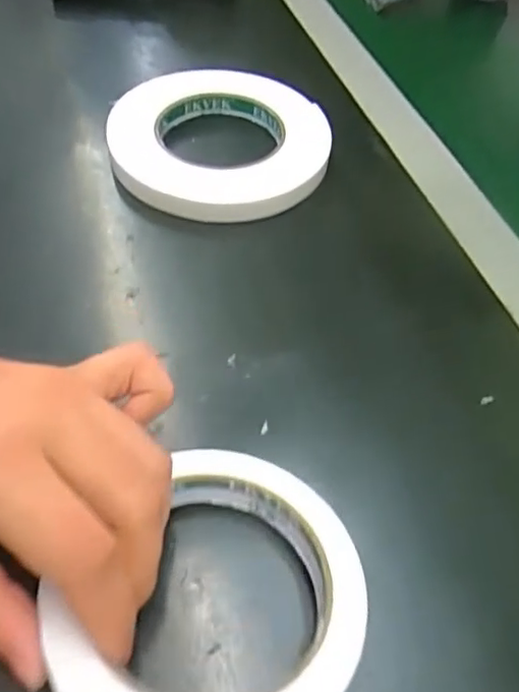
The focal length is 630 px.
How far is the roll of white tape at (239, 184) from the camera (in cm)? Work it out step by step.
Endpoints: (106, 144), (332, 144)
Physical size: about 14.2 cm
Apparent size = 332 - 106 = 226 px
Distance from the camera = focal length * physical size / apparent size = 630 * 14.2 / 226 = 39.6 cm
